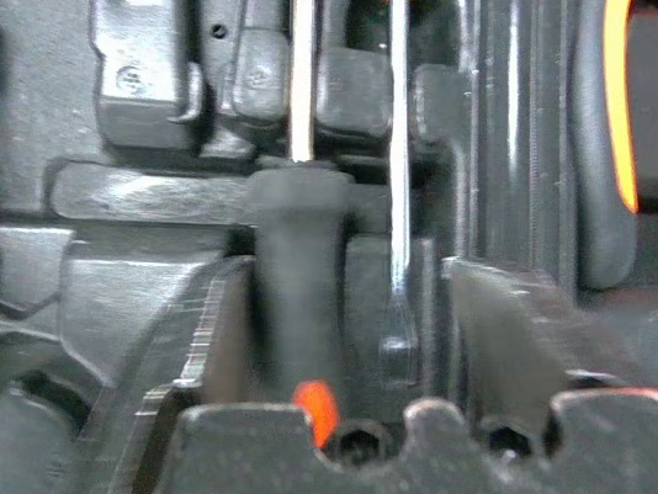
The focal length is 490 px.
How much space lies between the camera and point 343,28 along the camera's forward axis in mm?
112

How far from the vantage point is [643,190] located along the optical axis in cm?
11.7

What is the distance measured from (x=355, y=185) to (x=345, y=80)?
23 millimetres

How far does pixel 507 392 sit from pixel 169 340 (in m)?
0.059

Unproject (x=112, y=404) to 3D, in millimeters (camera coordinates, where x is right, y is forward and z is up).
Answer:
(-28, 61, -20)

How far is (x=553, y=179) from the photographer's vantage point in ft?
0.343

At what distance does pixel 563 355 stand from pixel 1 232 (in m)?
0.110

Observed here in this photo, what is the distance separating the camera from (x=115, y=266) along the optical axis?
0.312 feet

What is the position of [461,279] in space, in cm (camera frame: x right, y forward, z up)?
(2.9, 10.7, -0.7)

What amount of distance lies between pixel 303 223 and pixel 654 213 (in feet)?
0.285

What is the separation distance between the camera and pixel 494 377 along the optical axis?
9.4 centimetres

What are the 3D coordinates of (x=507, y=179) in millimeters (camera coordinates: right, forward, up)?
(38, 106, 15)

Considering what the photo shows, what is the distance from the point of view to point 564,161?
10.5 centimetres

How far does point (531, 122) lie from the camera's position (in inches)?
4.20

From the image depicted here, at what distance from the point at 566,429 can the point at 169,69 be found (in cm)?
9.6

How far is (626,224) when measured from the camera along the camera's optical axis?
105mm

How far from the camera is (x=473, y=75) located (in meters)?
0.112

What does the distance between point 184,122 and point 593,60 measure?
90 millimetres
